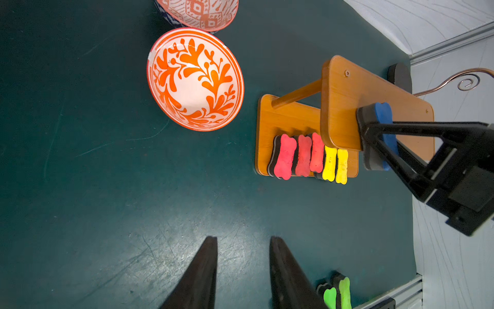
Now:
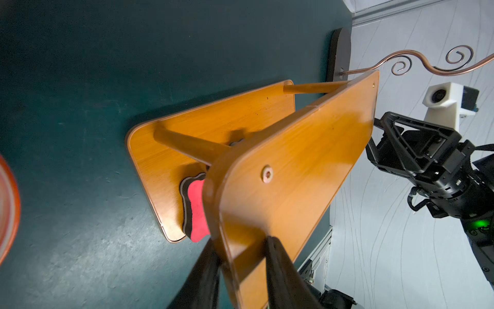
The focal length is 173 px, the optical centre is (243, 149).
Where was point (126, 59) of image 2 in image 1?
[262, 68]
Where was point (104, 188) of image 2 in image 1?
[245, 127]
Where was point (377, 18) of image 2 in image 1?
[437, 55]
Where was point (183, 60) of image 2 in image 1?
[285, 72]
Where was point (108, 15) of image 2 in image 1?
[259, 50]
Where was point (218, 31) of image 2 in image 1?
[303, 59]
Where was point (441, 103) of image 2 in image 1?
out of view
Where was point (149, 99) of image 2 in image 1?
[268, 88]
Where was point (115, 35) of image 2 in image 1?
[260, 58]
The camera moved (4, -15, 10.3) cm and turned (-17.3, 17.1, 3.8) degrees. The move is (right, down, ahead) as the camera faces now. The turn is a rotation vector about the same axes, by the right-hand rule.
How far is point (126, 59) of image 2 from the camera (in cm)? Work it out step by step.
In image 1: (262, 68)
Lens distortion: small, but non-square pixels can throw off triangulation
Estimated depth ≈ 15.3 cm
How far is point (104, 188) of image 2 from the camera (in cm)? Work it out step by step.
In image 1: (245, 127)
Lens distortion: small
Corrected for the turn = (245, 127) rotated by (17.3, -17.1, -3.8) degrees = (186, 69)
Parallax in y = 69 - 188 = -119 px
Pixels from centre = 69 - 149 = -80 px
Depth = (focal length × move down - pixels from centre × move ahead) / parallax = (173 × (-15) - (-80) × 10.3) / (-119) = (-2595 - (-824)) / (-119) = -1771 / (-119) = 14.9 cm
